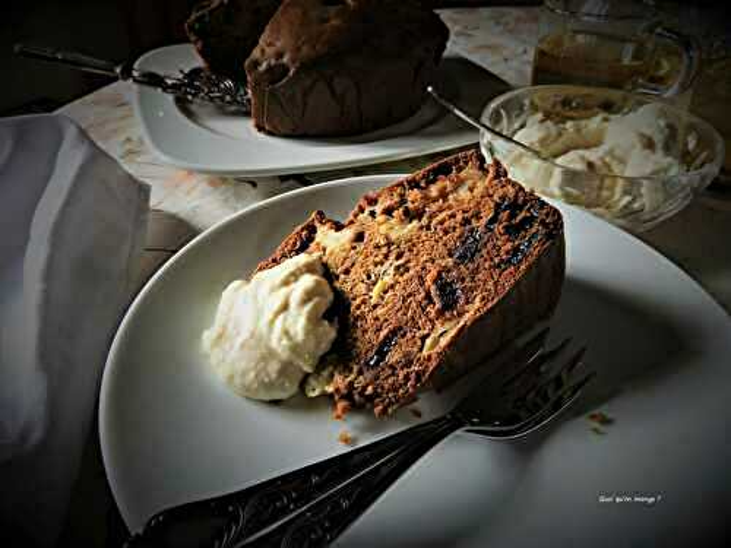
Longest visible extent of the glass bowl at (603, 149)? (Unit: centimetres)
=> about 12.8cm
